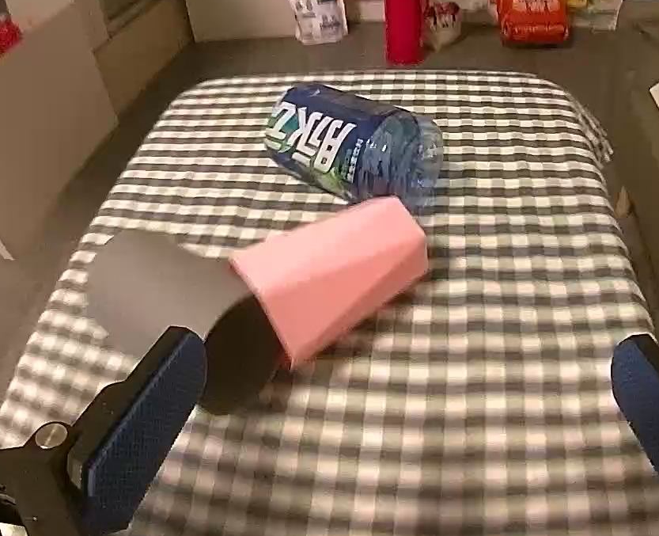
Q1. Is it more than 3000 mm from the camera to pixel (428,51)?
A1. nope

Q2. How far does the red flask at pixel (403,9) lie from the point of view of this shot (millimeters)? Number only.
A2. 1331

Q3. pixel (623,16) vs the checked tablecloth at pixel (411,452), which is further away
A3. pixel (623,16)

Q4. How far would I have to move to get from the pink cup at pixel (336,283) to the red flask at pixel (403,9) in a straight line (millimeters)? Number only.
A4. 1363

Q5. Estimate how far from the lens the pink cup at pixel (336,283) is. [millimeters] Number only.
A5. 242

